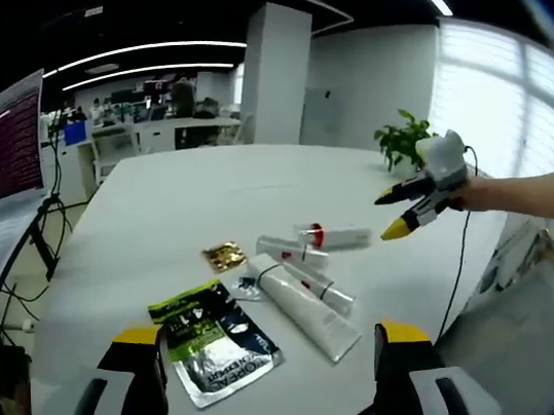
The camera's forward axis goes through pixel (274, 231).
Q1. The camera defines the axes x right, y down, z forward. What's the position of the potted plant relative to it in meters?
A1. 0.633, -0.419, 0.836

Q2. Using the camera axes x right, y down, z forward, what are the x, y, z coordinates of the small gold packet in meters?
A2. -0.079, 0.047, 0.372

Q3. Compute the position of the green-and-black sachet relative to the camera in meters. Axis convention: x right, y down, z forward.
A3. -0.072, 0.135, 0.230

